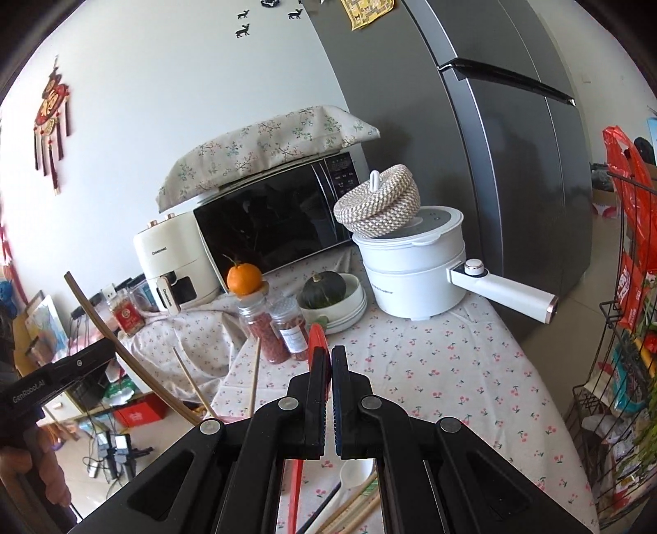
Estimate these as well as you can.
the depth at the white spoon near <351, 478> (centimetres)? 24.9 cm
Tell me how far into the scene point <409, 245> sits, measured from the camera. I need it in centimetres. 40.1 cm
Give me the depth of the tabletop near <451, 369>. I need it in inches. 13.9 in
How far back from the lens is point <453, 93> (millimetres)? 369 mm
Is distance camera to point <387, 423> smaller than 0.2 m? Yes
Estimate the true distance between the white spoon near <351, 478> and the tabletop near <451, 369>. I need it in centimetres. 22.4 cm
